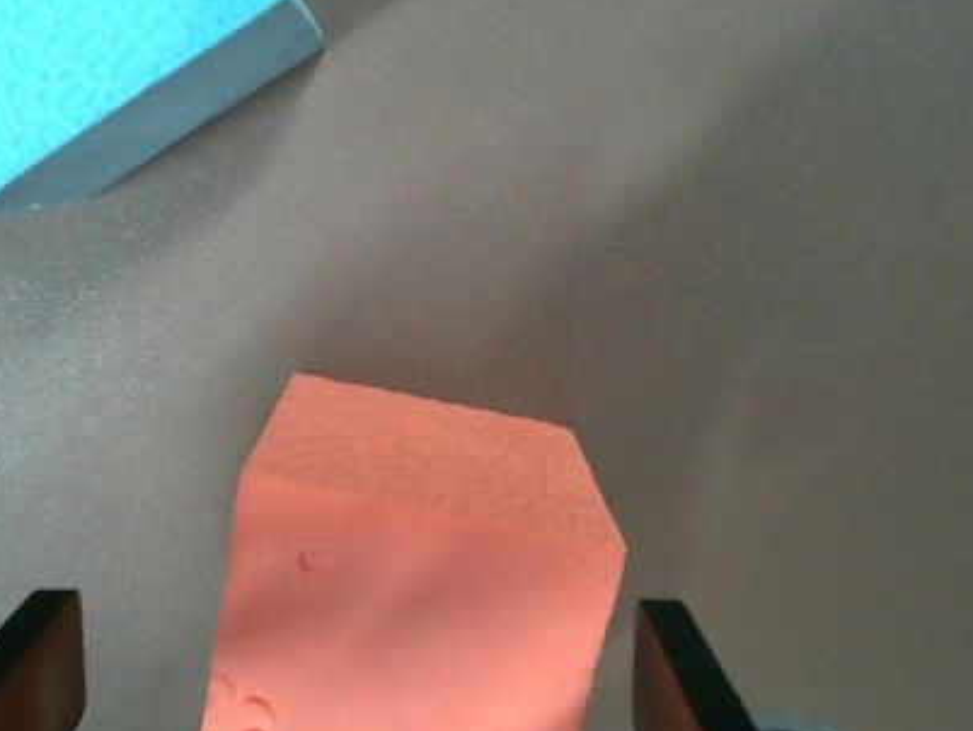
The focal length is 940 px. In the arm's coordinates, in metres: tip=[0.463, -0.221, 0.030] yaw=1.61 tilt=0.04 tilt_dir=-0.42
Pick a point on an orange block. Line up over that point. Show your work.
Orange block: at (412, 645)
Where the gripper would land: (360, 645)
Offset right in the image ≈ 0.010 m
Offset up in the image ≈ 0.012 m
Image right, in the arm's axes = (cos(yaw), sin(yaw)) = (cos(1.61), sin(1.61)) = (-0.039, 0.999)
Image up, in the arm's axes = (-sin(yaw), cos(yaw)) = (-0.999, -0.039)
Move = offset right × image right + offset up × image up = 0.010 × (-0.039, 0.999) + 0.012 × (-0.999, -0.039) = (-0.012, 0.010) m
New position = tip + move = (0.463, -0.221) + (-0.012, 0.010) = (0.451, -0.211) m
Distance to move = √((-0.012)² + 0.010²) = 0.016 m
Already lined up (within 0.02 m)? 0.016 < 0.02, so yes
